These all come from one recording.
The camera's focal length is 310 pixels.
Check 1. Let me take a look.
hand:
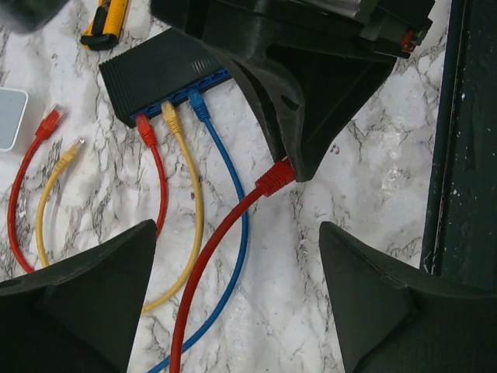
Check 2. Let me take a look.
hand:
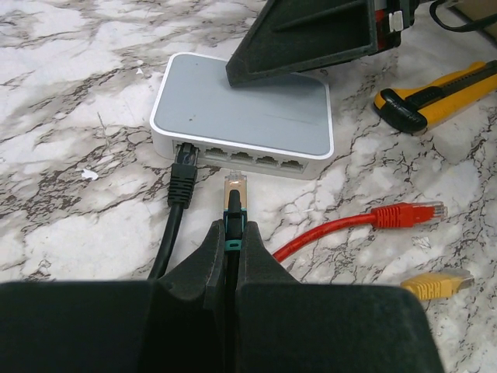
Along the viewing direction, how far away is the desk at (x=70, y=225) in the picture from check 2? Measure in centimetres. 15.0
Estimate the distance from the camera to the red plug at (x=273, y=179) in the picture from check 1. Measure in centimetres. 17.8
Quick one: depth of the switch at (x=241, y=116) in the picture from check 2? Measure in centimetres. 17.4
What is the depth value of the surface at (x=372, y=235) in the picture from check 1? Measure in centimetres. 26.5
